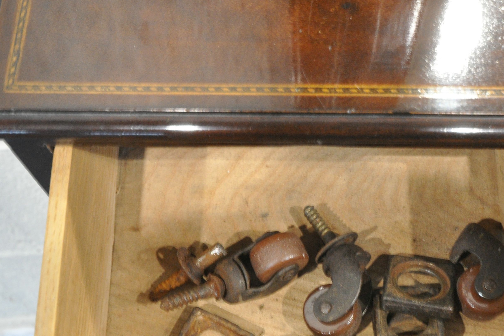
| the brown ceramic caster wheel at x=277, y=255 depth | 43cm. |
